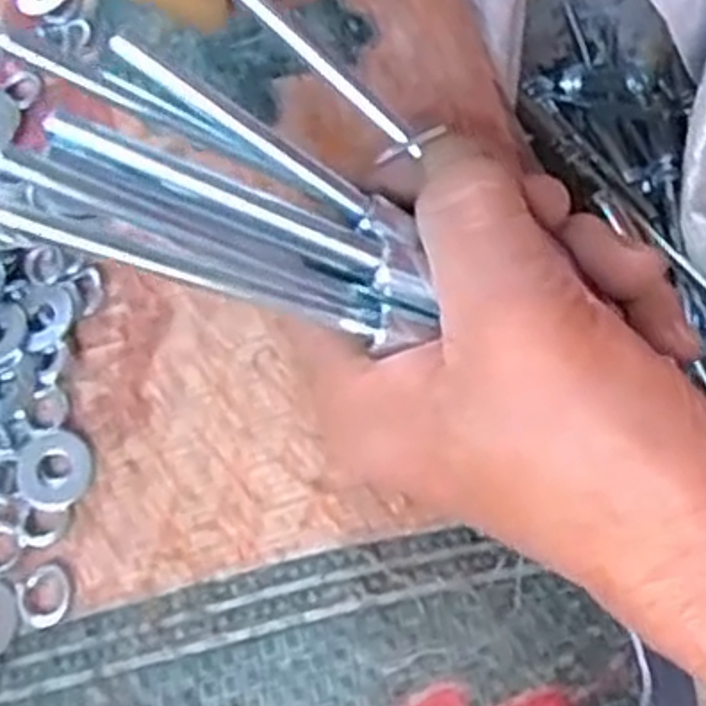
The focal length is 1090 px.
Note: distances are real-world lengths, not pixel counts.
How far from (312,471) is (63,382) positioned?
0.07 meters

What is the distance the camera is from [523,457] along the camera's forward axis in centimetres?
21.4

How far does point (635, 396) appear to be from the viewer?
21.1 cm

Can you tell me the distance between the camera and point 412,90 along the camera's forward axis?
1.016 ft

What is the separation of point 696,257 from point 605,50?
174mm

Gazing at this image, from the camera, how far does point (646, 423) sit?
210 millimetres

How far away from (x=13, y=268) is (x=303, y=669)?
5.05 inches

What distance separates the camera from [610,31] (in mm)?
520

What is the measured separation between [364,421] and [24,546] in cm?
10.1

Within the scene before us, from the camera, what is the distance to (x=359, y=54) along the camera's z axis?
0.31 meters

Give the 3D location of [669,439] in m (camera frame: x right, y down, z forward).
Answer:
(0.060, 0.016, 0.210)

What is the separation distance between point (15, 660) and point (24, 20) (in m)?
0.18

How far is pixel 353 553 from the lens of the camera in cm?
26.1

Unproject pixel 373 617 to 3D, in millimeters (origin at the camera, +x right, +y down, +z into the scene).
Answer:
(5, 58, 256)

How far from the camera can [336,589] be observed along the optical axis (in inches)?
10.14

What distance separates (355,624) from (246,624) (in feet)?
0.08

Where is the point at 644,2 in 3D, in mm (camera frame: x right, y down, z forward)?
(132, -157, 470)

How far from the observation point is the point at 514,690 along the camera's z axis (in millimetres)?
260
